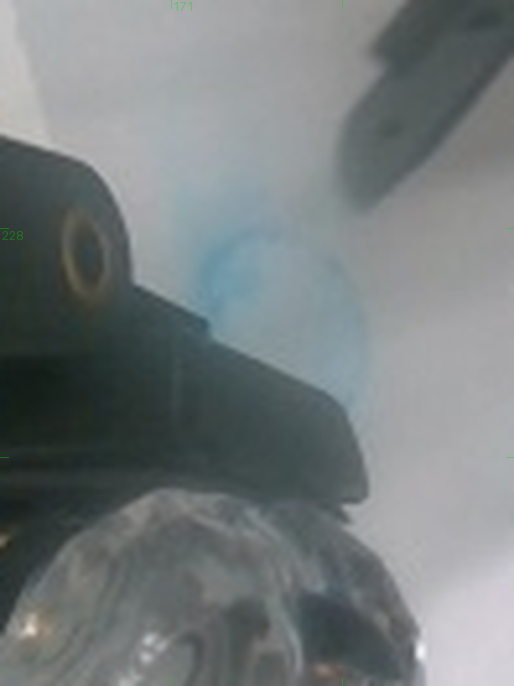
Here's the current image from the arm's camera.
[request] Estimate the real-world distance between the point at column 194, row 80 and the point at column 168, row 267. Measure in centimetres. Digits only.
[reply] 3.7
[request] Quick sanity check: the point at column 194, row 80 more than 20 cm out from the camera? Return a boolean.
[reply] true
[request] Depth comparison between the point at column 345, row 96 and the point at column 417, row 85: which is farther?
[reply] point at column 345, row 96
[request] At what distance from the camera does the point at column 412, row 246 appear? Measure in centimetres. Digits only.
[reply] 26.5
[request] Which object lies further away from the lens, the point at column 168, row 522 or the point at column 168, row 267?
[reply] point at column 168, row 267
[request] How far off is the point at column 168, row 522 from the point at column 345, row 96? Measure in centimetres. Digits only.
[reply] 19.0
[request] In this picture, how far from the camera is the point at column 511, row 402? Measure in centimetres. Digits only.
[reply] 27.9
